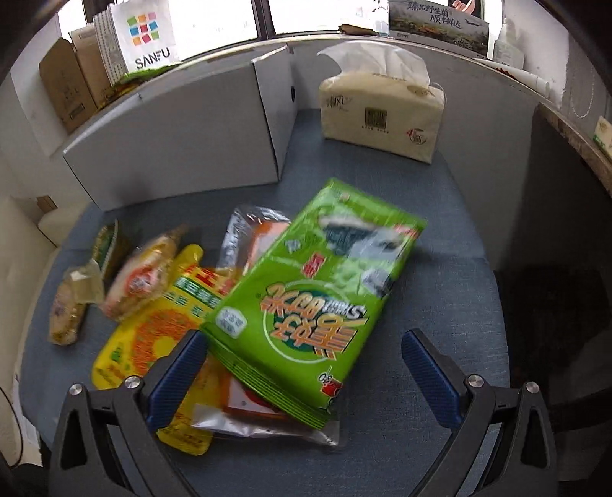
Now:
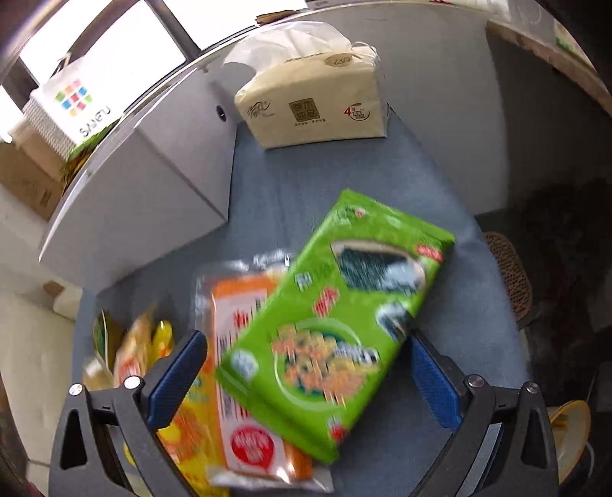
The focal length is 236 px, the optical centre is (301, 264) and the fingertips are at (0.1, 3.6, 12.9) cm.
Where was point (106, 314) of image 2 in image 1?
[120, 224]
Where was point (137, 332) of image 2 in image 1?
[164, 243]
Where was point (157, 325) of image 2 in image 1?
[184, 246]
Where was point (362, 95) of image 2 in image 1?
[426, 125]
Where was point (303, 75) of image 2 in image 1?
[387, 90]
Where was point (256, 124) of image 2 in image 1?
[329, 113]
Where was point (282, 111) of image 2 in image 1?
[356, 111]
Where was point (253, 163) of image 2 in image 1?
[310, 145]
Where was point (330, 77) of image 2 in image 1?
[408, 101]
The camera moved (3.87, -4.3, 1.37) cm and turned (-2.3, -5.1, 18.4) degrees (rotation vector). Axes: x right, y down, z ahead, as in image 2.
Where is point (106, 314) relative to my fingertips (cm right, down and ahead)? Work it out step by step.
Match in image 1: (120, 224)
Lens distortion: too large to triangulate
Estimated depth ≈ 18.5 cm
Right of the camera ≈ -21.0 cm
Down from the camera ≈ 5.4 cm
From the fingertips = (right, down, depth) - fingertips = (-21.0, 5.4, 18.5) - (0.1, 3.6, 12.9) = (-21.1, 1.8, 5.6) cm
Between the fingers? no
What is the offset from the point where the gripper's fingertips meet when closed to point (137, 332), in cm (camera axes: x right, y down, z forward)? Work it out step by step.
Match in image 1: (164, 243)
Lens distortion: too large to triangulate
Estimated depth ≈ 14.0 cm
Right of the camera ≈ -12.3 cm
Down from the camera ≈ 5.1 cm
From the fingertips = (right, down, depth) - fingertips = (-12.3, 5.1, 14.0) - (0.1, 3.6, 12.9) = (-12.4, 1.5, 1.1) cm
Between the fingers? no
